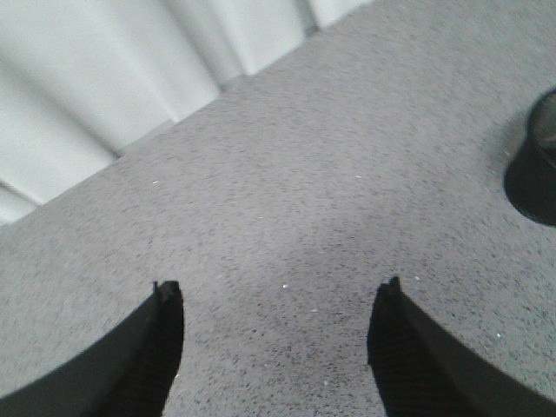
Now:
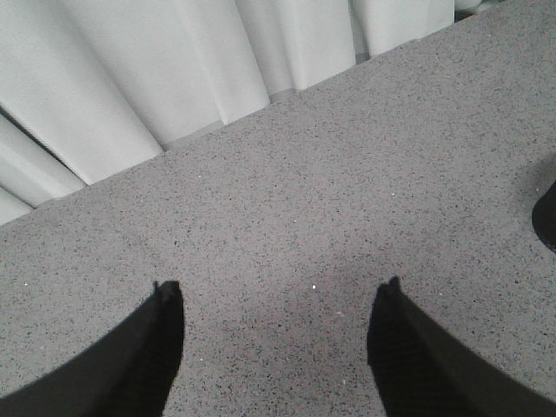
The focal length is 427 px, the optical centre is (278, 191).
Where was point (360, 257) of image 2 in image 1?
[330, 248]
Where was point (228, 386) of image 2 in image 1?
[208, 399]
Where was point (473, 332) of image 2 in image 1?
[453, 315]
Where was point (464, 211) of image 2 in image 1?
[433, 186]
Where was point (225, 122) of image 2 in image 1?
[176, 119]
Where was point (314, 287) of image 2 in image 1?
[285, 286]
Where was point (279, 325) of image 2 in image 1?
[253, 330]
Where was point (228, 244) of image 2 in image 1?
[193, 251]
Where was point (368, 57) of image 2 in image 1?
[317, 30]
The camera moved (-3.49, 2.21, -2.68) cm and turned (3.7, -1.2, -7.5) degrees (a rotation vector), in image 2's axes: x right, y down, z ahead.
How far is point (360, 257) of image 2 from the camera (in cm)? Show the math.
Same point in image 1: (330, 248)
Lens distortion: small
With the camera's turn undone = (330, 248) rotated by (-3.7, 1.2, 7.5) degrees = (330, 283)
Disparity in x = 330 - 360 = -30 px
Pixels from centre = 330 - 278 = 52 px
Depth = (focal length * move right - pixels from centre * move ahead) / disparity = (427 * (-3.49) - 52 * (-2.68)) / (-30) = (-1490.23 - (-139.36)) / (-30) = -1350.87 / (-30) = 45.0 cm
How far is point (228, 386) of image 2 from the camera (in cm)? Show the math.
Same point in image 1: (208, 399)
Lens distortion: small
With the camera's turn undone = (208, 399) rotated by (-3.7, 1.2, 7.5) degrees = (186, 422)
Disparity in x = 186 - 228 = -42 px
Pixels from centre = 186 - 278 = -92 px
Depth = (focal length * move right - pixels from centre * move ahead) / disparity = (427 * (-3.49) - (-92) * (-2.68)) / (-42) = (-1490.23 - 246.56) / (-42) = -1736.79 / (-42) = 41.4 cm
